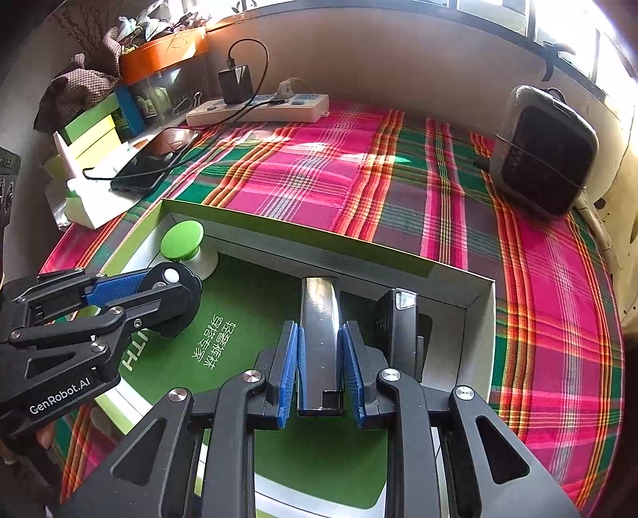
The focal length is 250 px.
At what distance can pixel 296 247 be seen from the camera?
0.493 ft

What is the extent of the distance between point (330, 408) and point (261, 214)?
0.506 ft

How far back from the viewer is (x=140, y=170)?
236 mm

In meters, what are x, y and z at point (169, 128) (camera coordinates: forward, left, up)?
(0.301, 0.242, 0.228)

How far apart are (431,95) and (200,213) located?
405 millimetres

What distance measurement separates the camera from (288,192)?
212 millimetres

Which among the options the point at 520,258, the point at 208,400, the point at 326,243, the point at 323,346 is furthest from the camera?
the point at 520,258

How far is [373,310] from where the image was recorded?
5.53 inches

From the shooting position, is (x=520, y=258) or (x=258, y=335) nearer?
(x=258, y=335)

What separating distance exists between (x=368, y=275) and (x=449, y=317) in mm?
59

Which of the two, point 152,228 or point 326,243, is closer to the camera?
point 326,243

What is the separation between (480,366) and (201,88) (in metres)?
0.712

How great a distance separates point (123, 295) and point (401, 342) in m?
0.160

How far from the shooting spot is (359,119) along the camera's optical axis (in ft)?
1.020

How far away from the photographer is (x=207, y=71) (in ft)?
1.372

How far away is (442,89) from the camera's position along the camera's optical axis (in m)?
0.290

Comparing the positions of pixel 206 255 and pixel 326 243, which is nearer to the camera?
pixel 326 243

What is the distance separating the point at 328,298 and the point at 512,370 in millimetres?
133

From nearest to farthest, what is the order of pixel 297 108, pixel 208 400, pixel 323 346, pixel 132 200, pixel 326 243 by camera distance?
pixel 208 400
pixel 323 346
pixel 326 243
pixel 132 200
pixel 297 108

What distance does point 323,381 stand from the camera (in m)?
0.109

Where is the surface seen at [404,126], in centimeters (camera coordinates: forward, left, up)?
(30.0, -12.7, 20.6)

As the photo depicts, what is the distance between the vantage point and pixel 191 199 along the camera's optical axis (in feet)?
0.709

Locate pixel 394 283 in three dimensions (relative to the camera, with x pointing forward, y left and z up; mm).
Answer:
(140, -46, -10)
